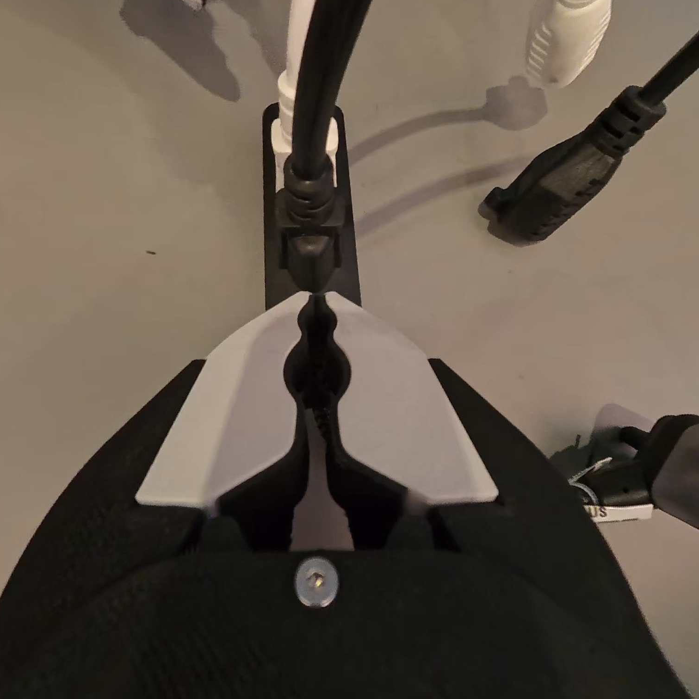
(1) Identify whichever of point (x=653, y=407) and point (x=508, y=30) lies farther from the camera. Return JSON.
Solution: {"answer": "point (x=508, y=30)"}
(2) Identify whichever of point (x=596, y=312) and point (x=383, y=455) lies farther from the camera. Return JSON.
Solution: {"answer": "point (x=596, y=312)"}
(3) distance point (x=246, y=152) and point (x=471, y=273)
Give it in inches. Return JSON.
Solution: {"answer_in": 5.1}
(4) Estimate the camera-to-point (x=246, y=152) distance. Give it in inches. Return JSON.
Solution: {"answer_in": 7.2}
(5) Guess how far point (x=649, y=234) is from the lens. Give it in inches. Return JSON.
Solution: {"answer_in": 7.8}
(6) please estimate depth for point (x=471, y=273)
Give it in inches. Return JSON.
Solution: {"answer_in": 7.2}
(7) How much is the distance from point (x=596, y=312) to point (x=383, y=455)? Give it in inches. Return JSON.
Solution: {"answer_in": 6.4}
